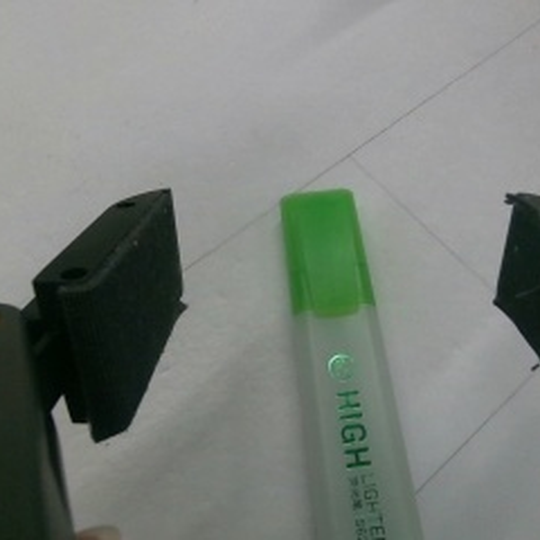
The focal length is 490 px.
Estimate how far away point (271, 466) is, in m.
0.134
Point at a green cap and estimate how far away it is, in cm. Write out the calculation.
Pixel: (329, 282)
Edges: (286, 258), (362, 250)
Size in pixels = sqrt((362 - 286)^2 + (258 - 250)^2) = 76 px
Real size ≈ 2.3 cm
Depth = focal length * real size / size in pixels = 490 * 2.3 / 76 = 14.8 cm
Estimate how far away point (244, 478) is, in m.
0.133
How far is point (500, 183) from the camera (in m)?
0.176
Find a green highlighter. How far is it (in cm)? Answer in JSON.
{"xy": [363, 489], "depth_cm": 12.0}
